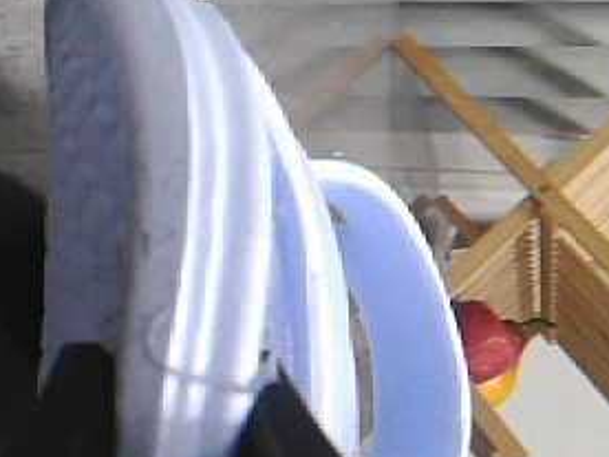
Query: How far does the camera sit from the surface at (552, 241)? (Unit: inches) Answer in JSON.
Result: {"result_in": 39.3}
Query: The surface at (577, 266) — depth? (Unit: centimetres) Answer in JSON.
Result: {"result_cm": 100.3}
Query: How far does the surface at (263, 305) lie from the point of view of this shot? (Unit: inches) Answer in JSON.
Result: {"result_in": 4.1}
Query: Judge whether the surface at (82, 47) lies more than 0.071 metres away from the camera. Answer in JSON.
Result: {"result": true}
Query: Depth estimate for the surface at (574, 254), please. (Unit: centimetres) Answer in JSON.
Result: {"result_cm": 98.9}
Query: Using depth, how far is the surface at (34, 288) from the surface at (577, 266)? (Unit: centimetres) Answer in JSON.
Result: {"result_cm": 76.7}
